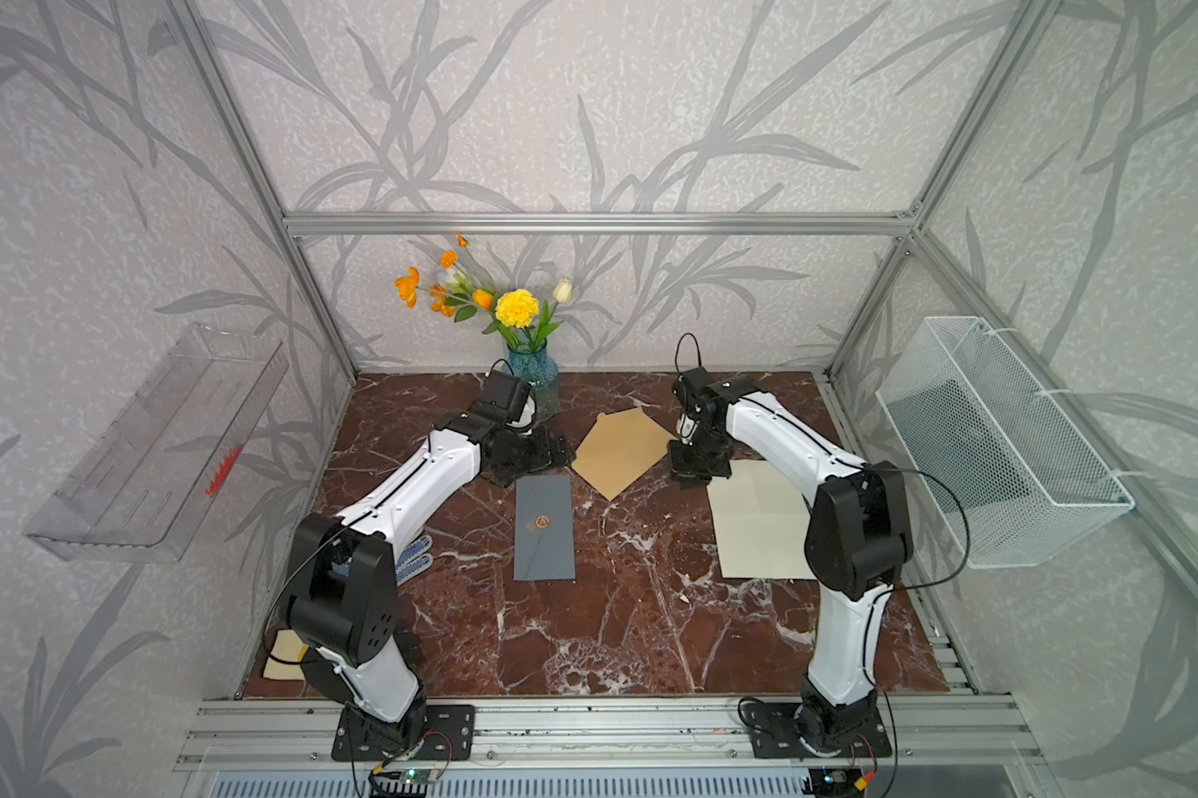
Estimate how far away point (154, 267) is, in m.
0.696
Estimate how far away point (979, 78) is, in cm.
79.5
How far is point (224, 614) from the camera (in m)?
0.832
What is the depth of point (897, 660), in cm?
82.2
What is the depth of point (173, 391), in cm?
73.1
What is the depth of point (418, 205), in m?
0.956
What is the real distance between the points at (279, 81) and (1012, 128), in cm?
113.8
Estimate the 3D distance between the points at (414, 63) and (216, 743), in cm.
106.6
